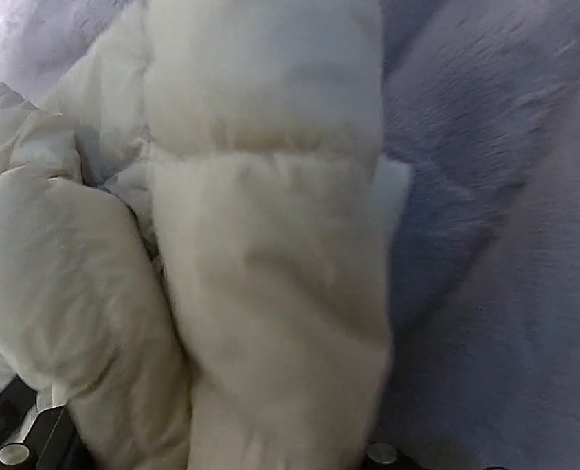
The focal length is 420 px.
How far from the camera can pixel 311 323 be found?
7.4 centimetres

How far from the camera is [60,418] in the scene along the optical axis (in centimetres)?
7.5

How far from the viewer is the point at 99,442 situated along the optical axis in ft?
0.246

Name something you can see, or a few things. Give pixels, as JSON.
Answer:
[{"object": "jacket", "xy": [262, 238]}]

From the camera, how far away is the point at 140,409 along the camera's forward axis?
0.259 ft

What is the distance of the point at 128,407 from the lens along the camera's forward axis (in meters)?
0.078
